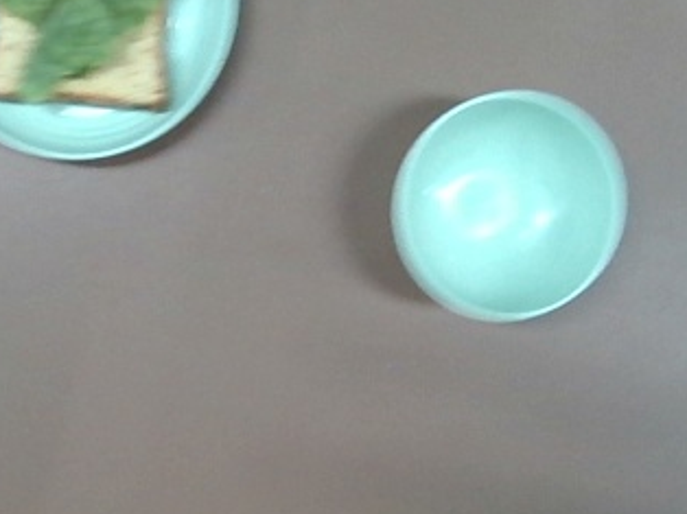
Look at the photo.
Question: Where in the image can you see the green bowl?
Answer: (x=508, y=202)

